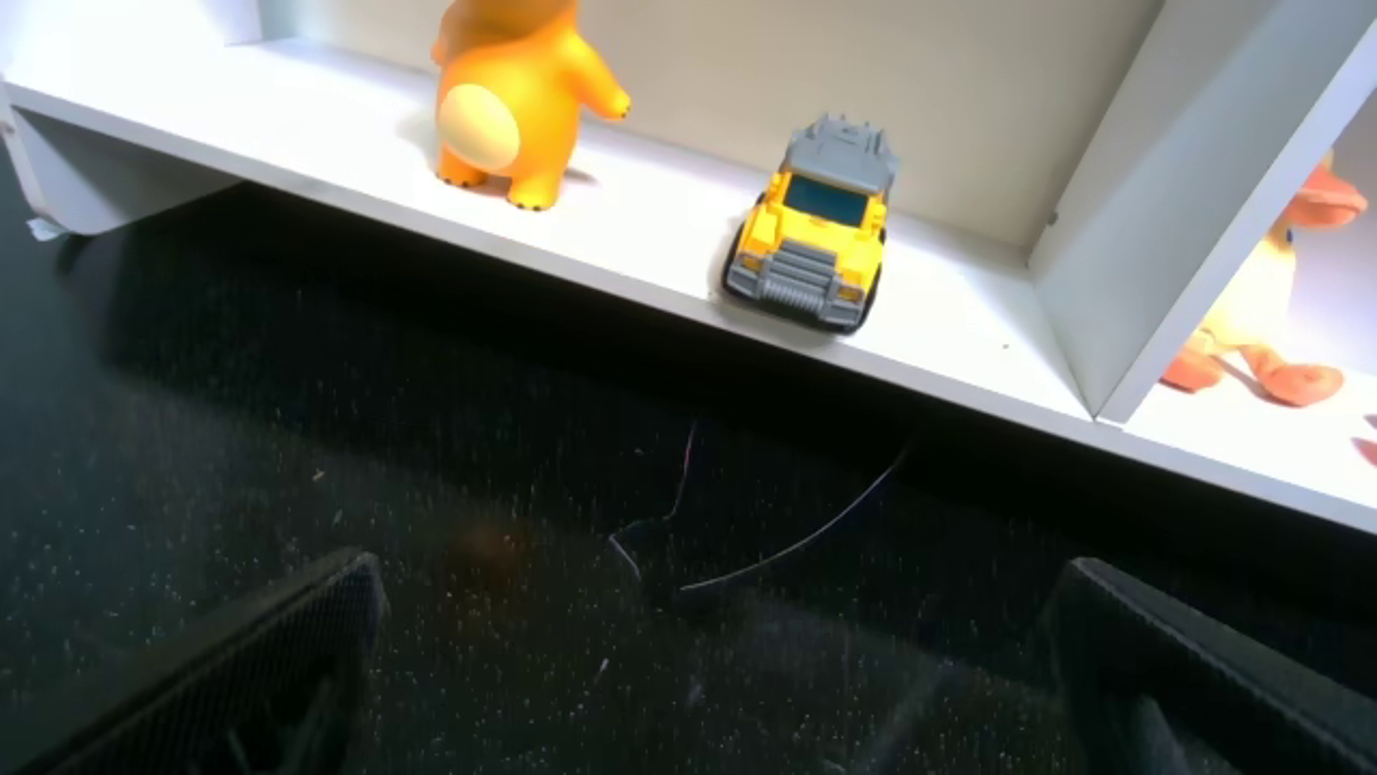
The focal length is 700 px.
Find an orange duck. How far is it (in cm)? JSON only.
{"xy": [510, 97], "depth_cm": 30.2}
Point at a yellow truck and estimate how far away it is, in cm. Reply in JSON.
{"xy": [820, 205], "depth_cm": 27.7}
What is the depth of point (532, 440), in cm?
34.6
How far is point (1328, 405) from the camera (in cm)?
34.0
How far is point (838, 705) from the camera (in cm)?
25.9
